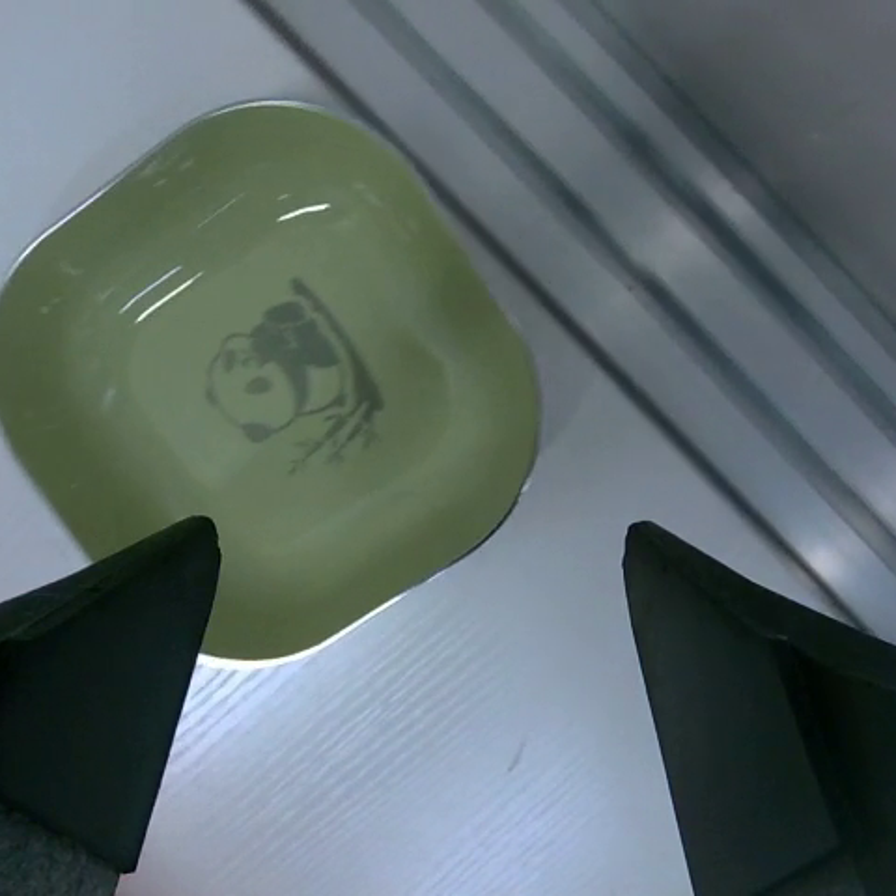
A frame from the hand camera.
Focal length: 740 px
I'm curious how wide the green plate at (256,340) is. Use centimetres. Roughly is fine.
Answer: 15cm or so.
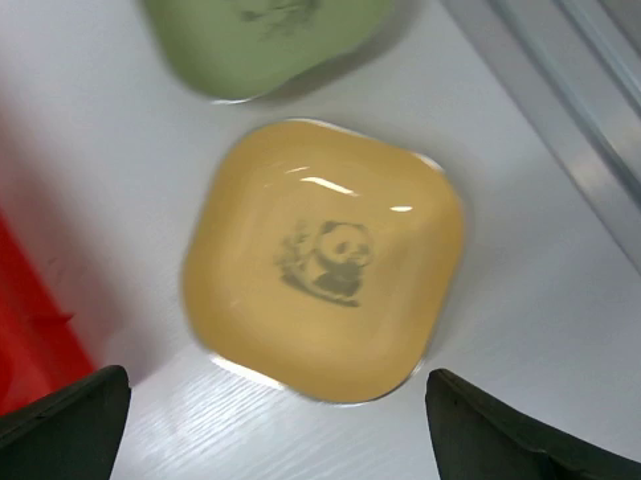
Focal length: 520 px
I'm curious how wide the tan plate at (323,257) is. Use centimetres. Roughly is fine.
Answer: 15cm or so.
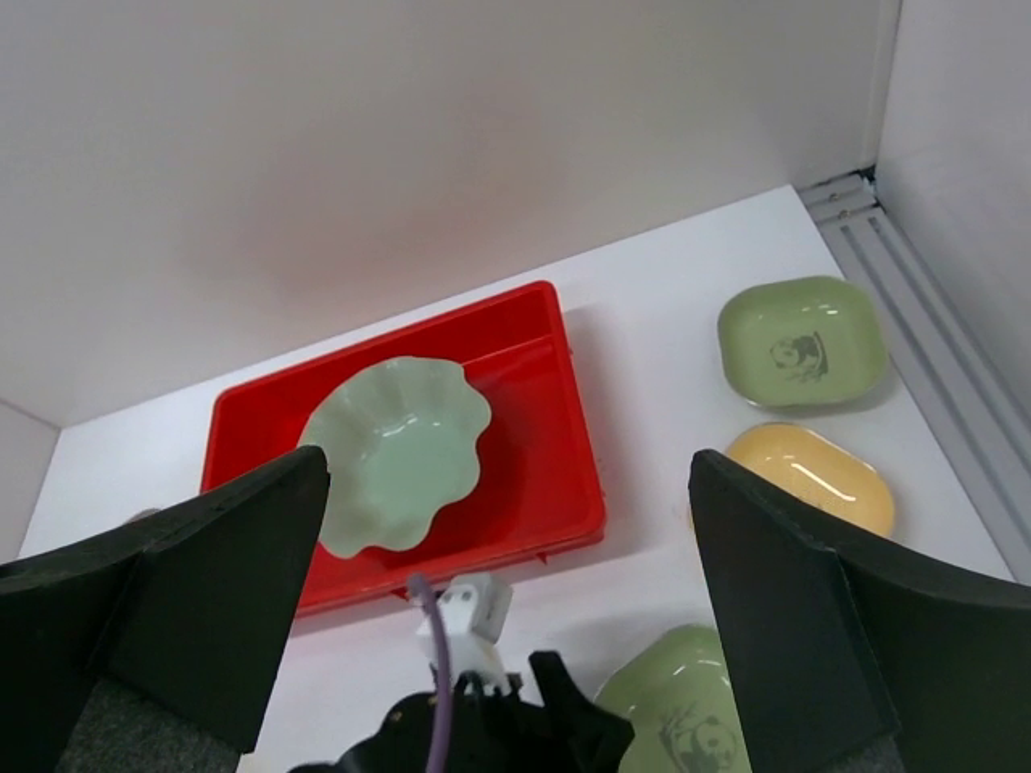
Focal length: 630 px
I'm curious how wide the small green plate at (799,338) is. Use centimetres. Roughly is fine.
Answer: 15cm or so.
